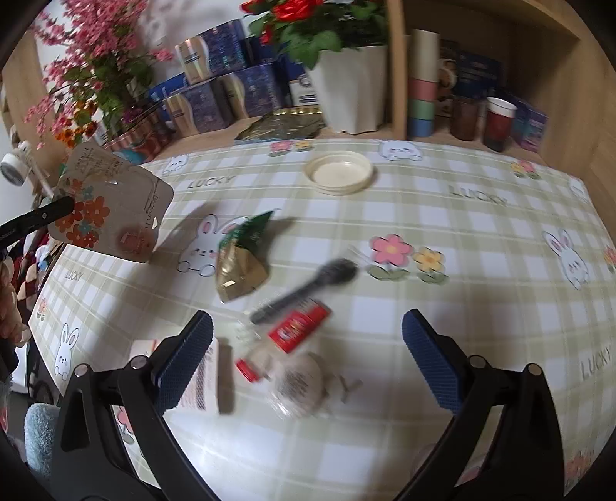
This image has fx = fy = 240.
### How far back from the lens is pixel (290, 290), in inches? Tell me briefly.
In camera coordinates, pixel (290, 290) has a depth of 8.4 inches.

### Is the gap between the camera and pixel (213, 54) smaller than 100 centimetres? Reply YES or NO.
YES.

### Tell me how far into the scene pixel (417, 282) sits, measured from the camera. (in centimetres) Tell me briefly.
Pixel (417, 282) lies at roughly 19.6 centimetres from the camera.

